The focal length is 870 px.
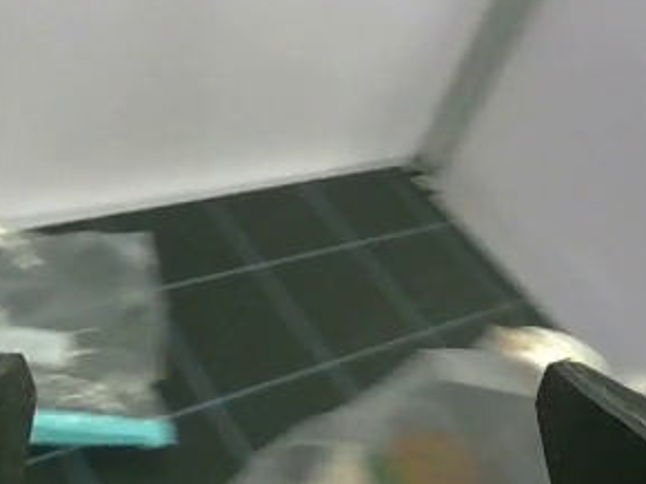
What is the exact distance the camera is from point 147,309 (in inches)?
23.29

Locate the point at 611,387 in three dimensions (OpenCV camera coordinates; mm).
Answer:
(43, 22, 129)

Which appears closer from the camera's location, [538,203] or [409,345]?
[409,345]

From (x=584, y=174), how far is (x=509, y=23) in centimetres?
16.0

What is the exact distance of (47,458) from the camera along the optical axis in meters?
0.515

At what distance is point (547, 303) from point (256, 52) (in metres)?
0.346

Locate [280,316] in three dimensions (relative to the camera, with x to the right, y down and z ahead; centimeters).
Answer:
(-3.3, 5.8, 67.2)

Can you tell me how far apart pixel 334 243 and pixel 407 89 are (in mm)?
187

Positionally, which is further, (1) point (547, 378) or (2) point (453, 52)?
(2) point (453, 52)

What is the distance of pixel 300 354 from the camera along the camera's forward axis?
0.650 meters

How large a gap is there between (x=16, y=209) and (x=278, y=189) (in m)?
0.237

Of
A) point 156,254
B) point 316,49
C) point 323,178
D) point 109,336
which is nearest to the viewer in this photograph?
point 109,336

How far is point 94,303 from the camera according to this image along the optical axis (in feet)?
1.939

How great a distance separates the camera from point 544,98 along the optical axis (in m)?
0.832

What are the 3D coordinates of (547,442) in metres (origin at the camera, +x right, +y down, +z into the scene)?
(0.038, 0.034, 0.148)

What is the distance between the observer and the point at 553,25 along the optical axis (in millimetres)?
810

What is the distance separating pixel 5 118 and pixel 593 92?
0.500 meters

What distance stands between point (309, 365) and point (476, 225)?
288 mm

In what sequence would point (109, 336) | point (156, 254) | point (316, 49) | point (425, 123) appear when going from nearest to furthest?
1. point (109, 336)
2. point (156, 254)
3. point (316, 49)
4. point (425, 123)

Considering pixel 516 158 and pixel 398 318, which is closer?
pixel 398 318

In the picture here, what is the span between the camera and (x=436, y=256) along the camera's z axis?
0.799m

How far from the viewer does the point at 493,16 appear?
0.835 meters

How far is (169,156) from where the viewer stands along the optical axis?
2.375 feet
